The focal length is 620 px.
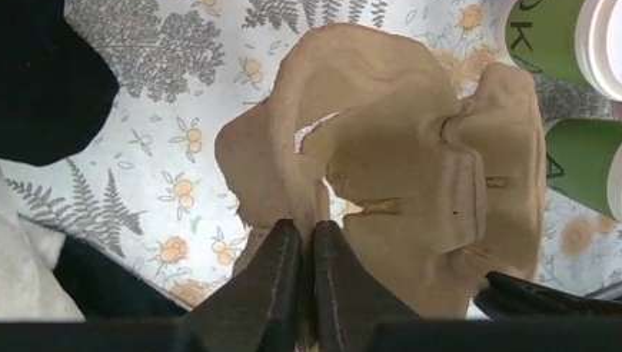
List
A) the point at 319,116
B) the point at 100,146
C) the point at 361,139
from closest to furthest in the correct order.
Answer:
the point at 319,116
the point at 361,139
the point at 100,146

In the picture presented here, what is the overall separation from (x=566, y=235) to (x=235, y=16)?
37.1 cm

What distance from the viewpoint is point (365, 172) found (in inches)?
8.26

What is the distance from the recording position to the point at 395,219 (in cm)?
21.3

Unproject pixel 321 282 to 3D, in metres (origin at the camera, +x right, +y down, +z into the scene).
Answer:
(0.002, 0.017, 0.102)

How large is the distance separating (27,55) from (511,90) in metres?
0.237

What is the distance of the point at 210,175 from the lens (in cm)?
42.6

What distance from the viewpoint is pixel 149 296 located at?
41.4 cm

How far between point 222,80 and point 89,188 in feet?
0.364

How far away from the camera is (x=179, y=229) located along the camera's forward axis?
427 mm

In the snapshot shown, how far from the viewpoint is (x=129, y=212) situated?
410 millimetres

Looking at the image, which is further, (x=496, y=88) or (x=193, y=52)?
(x=193, y=52)

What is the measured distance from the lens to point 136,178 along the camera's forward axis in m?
0.407

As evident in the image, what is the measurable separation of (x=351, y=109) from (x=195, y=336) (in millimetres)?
157

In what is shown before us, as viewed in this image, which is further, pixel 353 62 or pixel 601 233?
pixel 601 233

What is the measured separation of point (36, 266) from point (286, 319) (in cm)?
29.6

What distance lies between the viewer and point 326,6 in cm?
43.0

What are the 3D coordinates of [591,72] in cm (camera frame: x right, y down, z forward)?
(18.3, -6.8, 39.5)

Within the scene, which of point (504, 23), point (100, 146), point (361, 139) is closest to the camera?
point (361, 139)

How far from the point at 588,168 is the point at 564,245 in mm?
134

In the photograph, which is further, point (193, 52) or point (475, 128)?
point (193, 52)

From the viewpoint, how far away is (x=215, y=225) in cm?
43.6

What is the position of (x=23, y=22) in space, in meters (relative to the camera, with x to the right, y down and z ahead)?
(-0.143, -0.077, 0.303)
